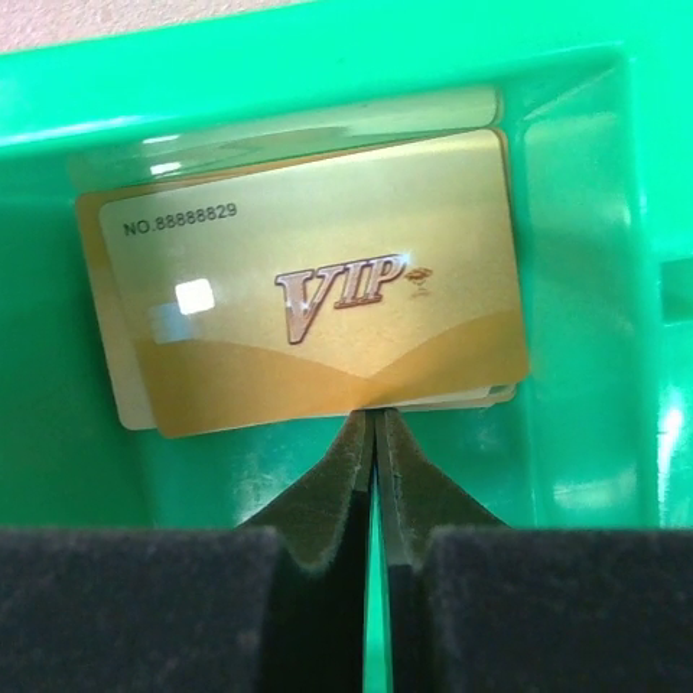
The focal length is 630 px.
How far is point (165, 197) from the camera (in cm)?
12.8
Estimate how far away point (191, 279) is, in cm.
13.2
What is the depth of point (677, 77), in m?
0.061
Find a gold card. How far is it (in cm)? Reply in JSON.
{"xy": [303, 280], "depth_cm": 13.1}
